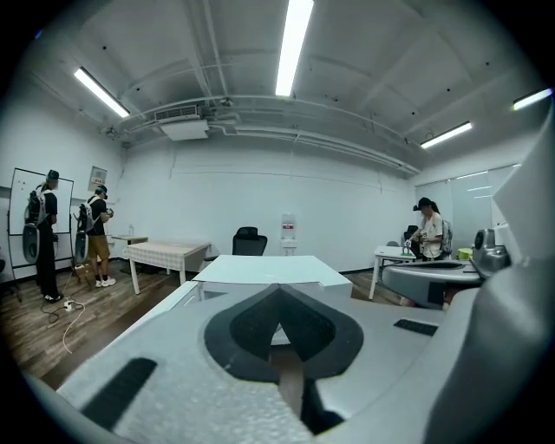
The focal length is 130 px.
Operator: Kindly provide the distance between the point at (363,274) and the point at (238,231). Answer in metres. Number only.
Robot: 2.91
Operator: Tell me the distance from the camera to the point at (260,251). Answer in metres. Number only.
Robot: 1.66
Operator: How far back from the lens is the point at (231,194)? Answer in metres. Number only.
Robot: 2.43
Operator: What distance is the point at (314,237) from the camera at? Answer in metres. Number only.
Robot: 2.61
